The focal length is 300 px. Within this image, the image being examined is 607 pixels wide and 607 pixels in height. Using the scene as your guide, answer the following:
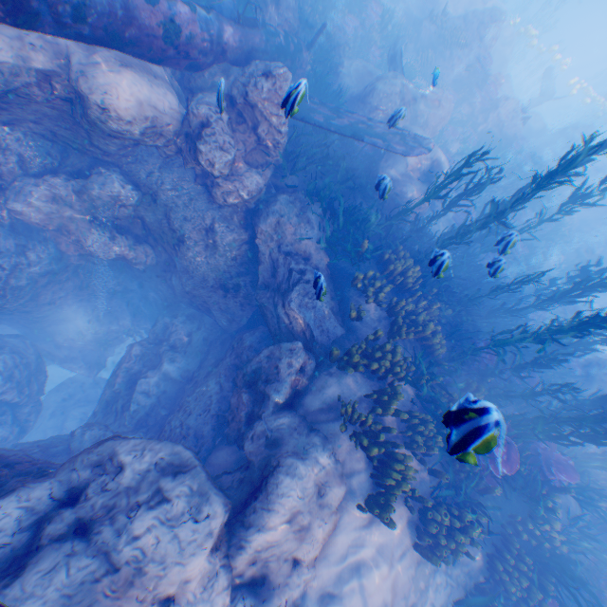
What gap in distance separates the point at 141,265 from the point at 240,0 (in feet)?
32.0

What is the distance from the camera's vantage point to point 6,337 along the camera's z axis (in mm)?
11266

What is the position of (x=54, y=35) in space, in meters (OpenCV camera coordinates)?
(-4.25, -4.58, 5.18)

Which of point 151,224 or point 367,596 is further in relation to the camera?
point 151,224

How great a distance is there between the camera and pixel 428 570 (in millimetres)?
7172

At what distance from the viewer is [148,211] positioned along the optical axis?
364 inches

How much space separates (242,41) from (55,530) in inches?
457

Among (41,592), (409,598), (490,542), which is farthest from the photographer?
(490,542)

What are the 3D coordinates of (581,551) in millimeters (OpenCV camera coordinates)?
(7617, 6786, 8305)

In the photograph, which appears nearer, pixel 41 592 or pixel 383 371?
pixel 41 592

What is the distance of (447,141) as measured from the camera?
1730 cm

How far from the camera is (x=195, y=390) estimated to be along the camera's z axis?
9.01 metres

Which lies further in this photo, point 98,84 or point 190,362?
point 190,362

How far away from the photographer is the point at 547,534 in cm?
819

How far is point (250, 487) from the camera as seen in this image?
6164 mm

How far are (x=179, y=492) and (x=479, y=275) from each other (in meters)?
13.0

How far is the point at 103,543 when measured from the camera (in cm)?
466

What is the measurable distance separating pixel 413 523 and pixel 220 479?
470 centimetres

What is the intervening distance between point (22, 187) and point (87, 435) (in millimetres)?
6733

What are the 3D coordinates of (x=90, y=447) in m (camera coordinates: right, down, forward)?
(-4.06, 2.74, 5.79)

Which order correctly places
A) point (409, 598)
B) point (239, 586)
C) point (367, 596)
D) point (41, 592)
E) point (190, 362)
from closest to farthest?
1. point (41, 592)
2. point (239, 586)
3. point (367, 596)
4. point (409, 598)
5. point (190, 362)

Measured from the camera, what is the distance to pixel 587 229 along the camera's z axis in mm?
22422

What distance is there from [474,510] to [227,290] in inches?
354
